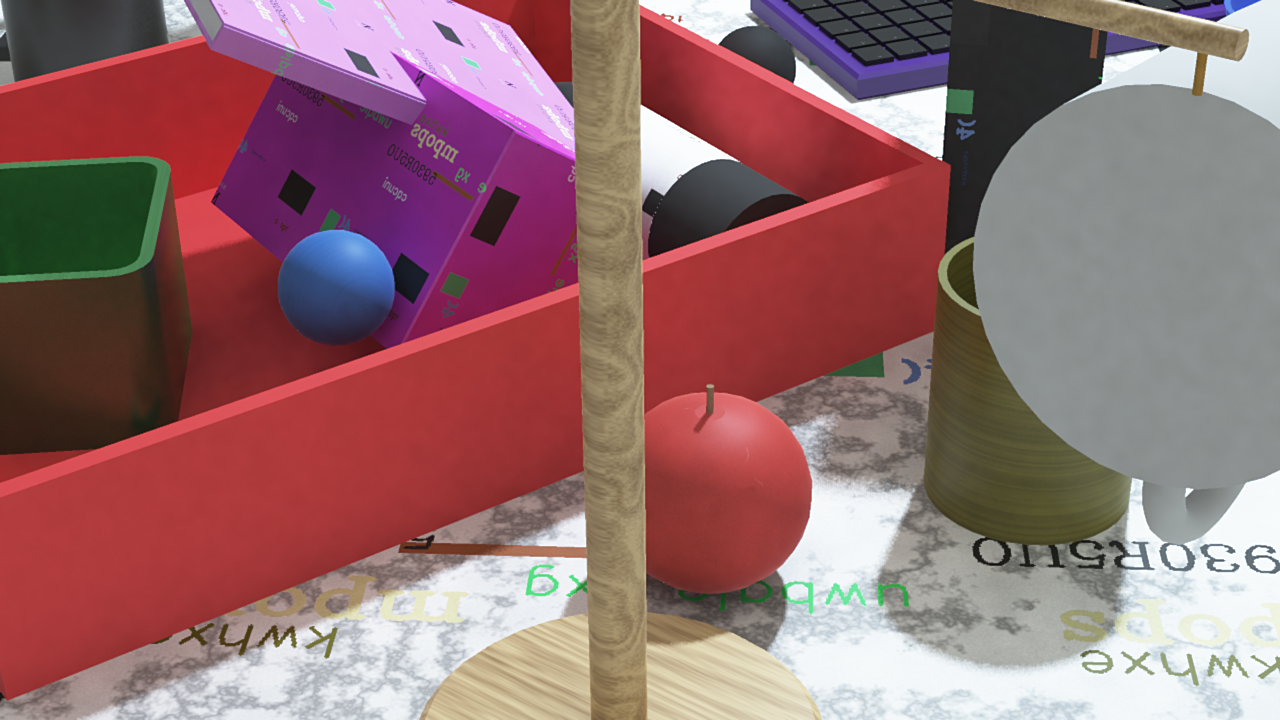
What's the distance from my viewpoint to the box near (414, 196)? I need it in inches.
Answer:
31.9 in.
Pick the nearer of the book near (366, 64) and the mug near (1149, 275).
Answer:
The mug.
Need depth of the spot at (486, 459) from the camera. I need it in inches.
Answer:
30.2 in.
Check: the ball near (336, 287) nearer than 73 in to camera?
Answer:
Yes.
depth from camera for the spot at (278, 538)
I need it in inches.
Answer:
28.6 in.
how far between the book near (366, 64) and the ball near (336, 287)
I need it in inches.
Answer:
3.8 in.
